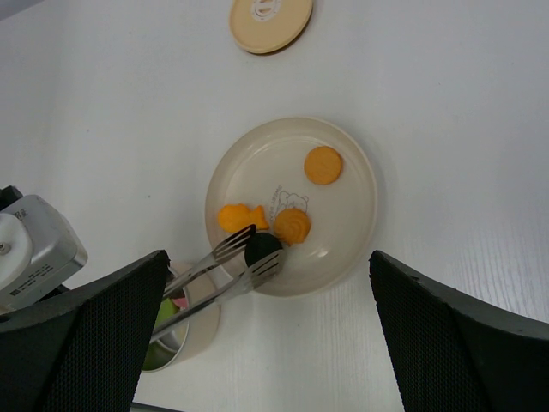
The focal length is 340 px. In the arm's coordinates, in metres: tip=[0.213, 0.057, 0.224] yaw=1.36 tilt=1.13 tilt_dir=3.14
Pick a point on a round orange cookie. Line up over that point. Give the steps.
Round orange cookie: at (322, 162)
Where the gripper would land: (349, 270)
Offset right in the image ≈ -0.024 m
Offset up in the image ≈ 0.115 m
Image right, in the arm's axes = (cos(yaw), sin(yaw)) = (cos(1.36), sin(1.36)) = (0.209, 0.978)
Image up, in the arm's axes = (-sin(yaw), cos(yaw)) = (-0.978, 0.209)
Move = offset right · image right + offset up · image up = -0.024 · (0.209, 0.978) + 0.115 · (-0.978, 0.209) = (-0.117, 0.001) m
Target = tip + move = (0.213, 0.057) + (-0.117, 0.001) = (0.096, 0.058) m
Length of the move = √((-0.117)² + 0.001²) = 0.117 m
Already lined up (within 0.02 m)? 0.117 ≥ 0.02, so no
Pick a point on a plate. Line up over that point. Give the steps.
Plate: at (260, 172)
Where the gripper would land: (349, 270)
Offset right in the image ≈ -0.103 m
Offset up in the image ≈ 0.116 m
Image right, in the arm's axes = (cos(yaw), sin(yaw)) = (cos(1.36), sin(1.36)) = (0.209, 0.978)
Image up, in the arm's axes = (-sin(yaw), cos(yaw)) = (-0.978, 0.209)
Move = offset right · image right + offset up · image up = -0.103 · (0.209, 0.978) + 0.116 · (-0.978, 0.209) = (-0.135, -0.076) m
Target = tip + move = (0.213, 0.057) + (-0.135, -0.076) = (0.078, -0.019) m
Length of the move = √((-0.135)² + (-0.076)²) = 0.155 m
Already lined up (within 0.02 m)? 0.155 ≥ 0.02, so no
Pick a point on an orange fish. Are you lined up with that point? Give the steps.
Orange fish: at (235, 216)
Where the gripper would land: (349, 270)
Offset right in the image ≈ -0.127 m
Offset up in the image ≈ 0.062 m
Image right, in the arm's axes = (cos(yaw), sin(yaw)) = (cos(1.36), sin(1.36)) = (0.209, 0.978)
Image up, in the arm's axes = (-sin(yaw), cos(yaw)) = (-0.978, 0.209)
Move = offset right · image right + offset up · image up = -0.127 · (0.209, 0.978) + 0.062 · (-0.978, 0.209) = (-0.087, -0.111) m
Target = tip + move = (0.213, 0.057) + (-0.087, -0.111) = (0.126, -0.054) m
Length of the move = √((-0.087)² + (-0.111)²) = 0.141 m
Lined up (within 0.02 m)? 0.141 ≥ 0.02, so no
